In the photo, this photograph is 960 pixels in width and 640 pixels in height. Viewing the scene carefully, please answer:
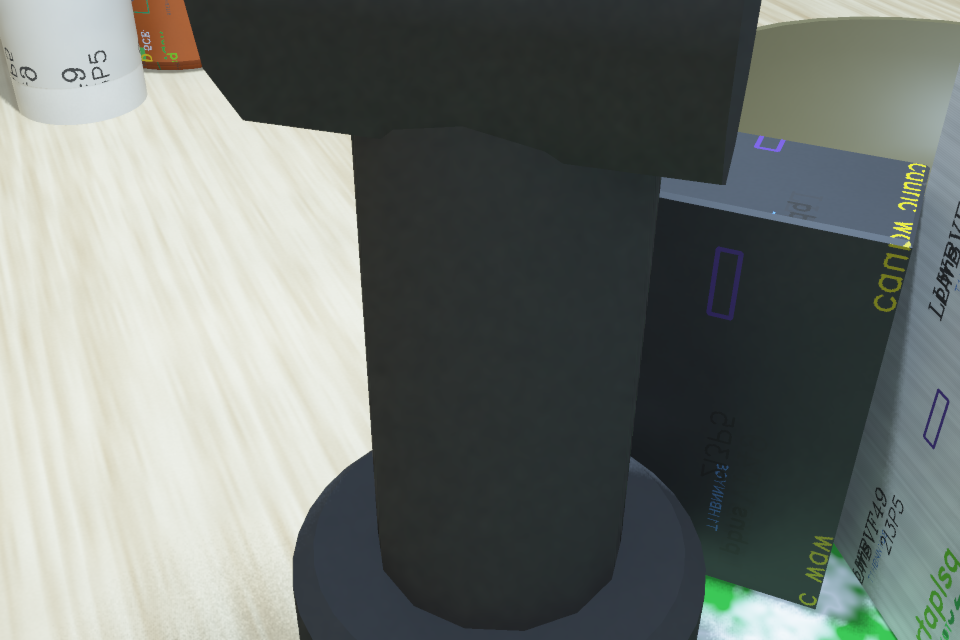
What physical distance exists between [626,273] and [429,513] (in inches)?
1.91

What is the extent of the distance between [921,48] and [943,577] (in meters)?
0.247

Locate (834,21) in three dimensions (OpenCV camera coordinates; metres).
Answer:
(0.125, -0.106, 0.384)

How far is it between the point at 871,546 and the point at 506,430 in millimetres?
108

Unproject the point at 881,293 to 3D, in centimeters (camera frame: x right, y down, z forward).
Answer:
(6.6, -0.4, 17.8)

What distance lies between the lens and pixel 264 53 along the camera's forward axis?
12.1cm

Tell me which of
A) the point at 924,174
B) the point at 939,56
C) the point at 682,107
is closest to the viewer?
the point at 682,107

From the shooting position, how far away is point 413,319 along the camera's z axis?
0.472ft

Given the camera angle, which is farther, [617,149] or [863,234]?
[863,234]

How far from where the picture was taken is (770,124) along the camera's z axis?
37.5 cm

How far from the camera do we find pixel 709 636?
21.6cm

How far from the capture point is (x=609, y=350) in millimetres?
149

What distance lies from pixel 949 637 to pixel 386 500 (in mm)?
107

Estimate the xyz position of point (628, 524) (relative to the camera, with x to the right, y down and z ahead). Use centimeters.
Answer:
(2.6, 3.6, 19.3)

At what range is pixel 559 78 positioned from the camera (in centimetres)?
11.3

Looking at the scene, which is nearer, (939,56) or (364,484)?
(364,484)

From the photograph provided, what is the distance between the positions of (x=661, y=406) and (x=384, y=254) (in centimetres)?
8.6

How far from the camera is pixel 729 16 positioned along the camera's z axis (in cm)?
10.3

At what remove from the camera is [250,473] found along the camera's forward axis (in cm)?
25.7

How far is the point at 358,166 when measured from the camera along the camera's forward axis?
14.0 cm

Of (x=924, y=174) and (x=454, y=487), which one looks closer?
(x=454, y=487)

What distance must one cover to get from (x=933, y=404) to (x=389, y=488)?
9.8 cm

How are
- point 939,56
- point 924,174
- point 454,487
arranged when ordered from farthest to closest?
1. point 939,56
2. point 924,174
3. point 454,487
